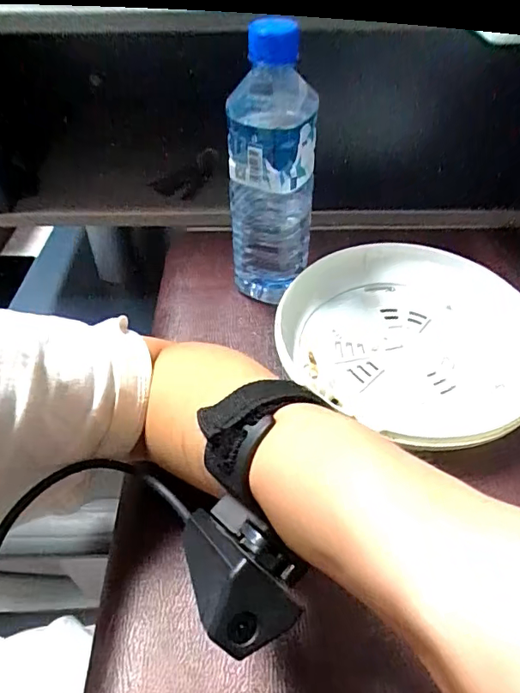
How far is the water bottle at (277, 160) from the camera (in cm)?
40.3
